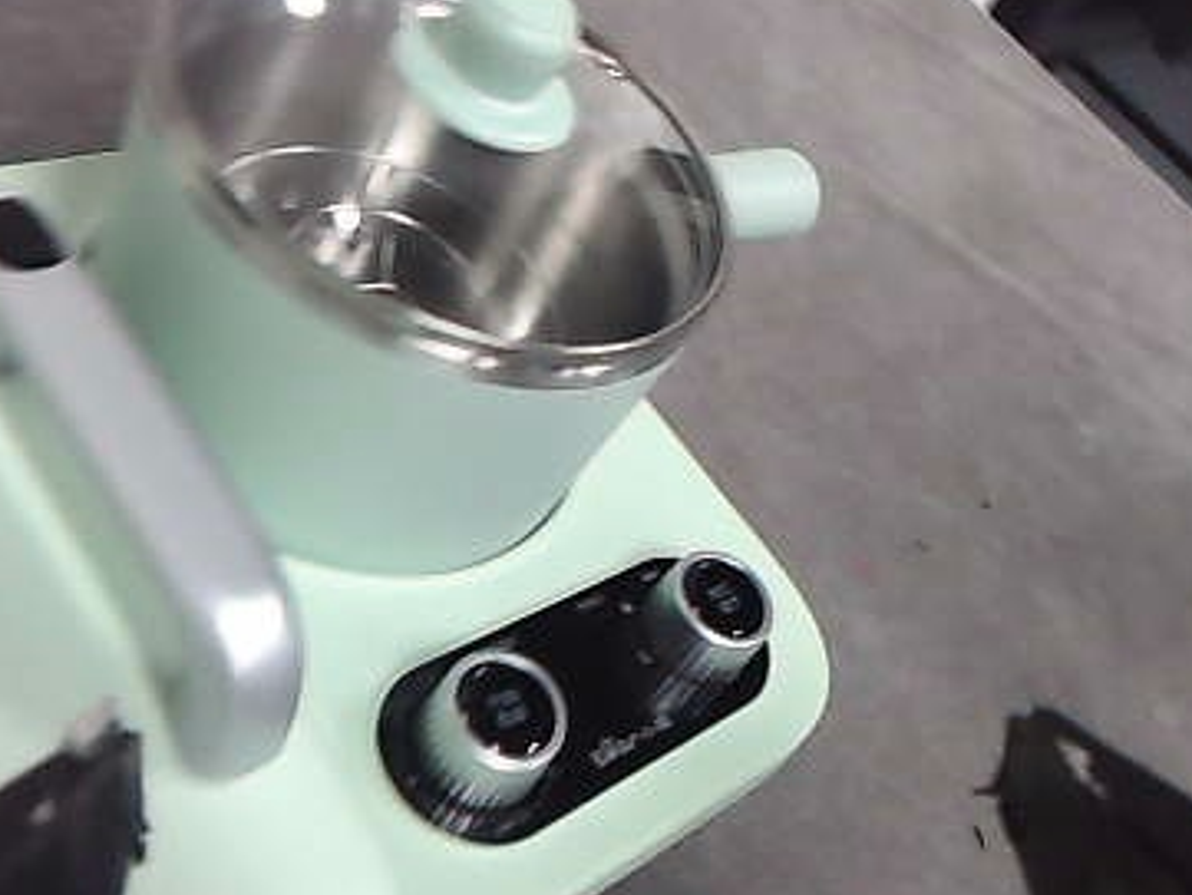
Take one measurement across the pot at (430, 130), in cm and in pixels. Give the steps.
True span ≈ 15.0 cm
Opposite edges: (165, 11), (618, 421)
Apparent span = sqrt((618 - 165)^2 + (421 - 11)^2) = 611 px
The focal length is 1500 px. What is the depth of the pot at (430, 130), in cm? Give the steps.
Depth = focal length * true span / apparent span = 1500 * 15.0 / 611 = 36.8 cm
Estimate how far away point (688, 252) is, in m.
0.402
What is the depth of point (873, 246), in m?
0.732
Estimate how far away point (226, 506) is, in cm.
29.8
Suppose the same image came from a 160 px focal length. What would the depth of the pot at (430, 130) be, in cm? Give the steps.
Depth = focal length * true span / apparent span = 160 * 15.0 / 611 = 3.9 cm
